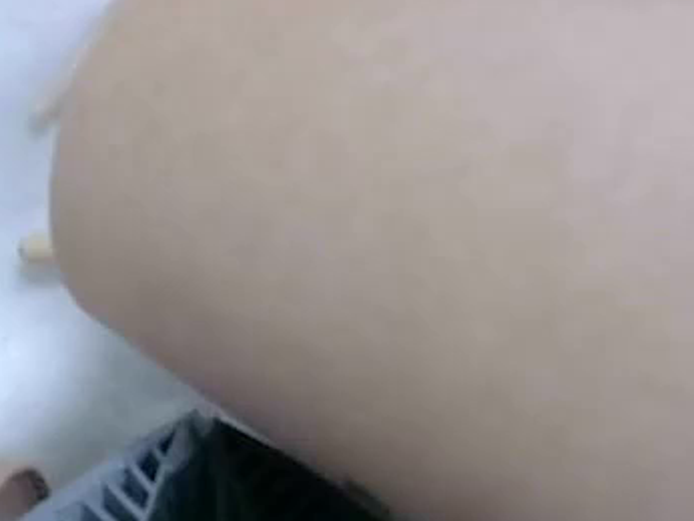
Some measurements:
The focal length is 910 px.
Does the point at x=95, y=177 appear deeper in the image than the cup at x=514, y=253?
Yes.
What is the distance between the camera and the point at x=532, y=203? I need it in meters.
Approximately 0.076 m.
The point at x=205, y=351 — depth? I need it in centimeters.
Approximately 9.7 cm.
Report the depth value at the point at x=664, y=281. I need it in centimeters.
Approximately 7.1 cm.
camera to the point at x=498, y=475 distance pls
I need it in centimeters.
Approximately 7.9 cm.
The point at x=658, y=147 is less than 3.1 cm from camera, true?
No.
